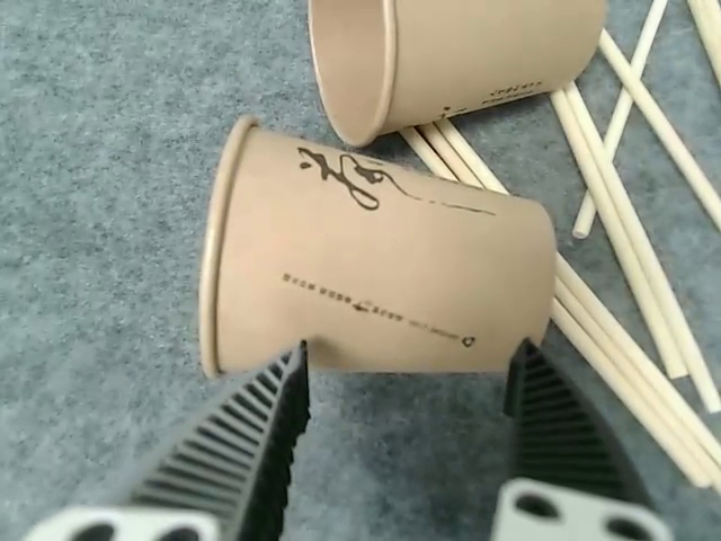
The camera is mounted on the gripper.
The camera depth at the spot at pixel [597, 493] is 3.0 inches.
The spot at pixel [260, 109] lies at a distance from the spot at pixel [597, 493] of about 7.2 inches.
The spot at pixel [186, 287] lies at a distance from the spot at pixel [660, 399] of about 6.6 inches.
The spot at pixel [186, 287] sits 7.3 inches from the camera.
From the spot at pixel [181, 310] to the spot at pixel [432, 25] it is 4.9 inches.
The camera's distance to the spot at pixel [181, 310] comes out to 7.2 inches.
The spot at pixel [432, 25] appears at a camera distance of 5.8 inches.
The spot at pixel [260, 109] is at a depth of 8.3 inches.
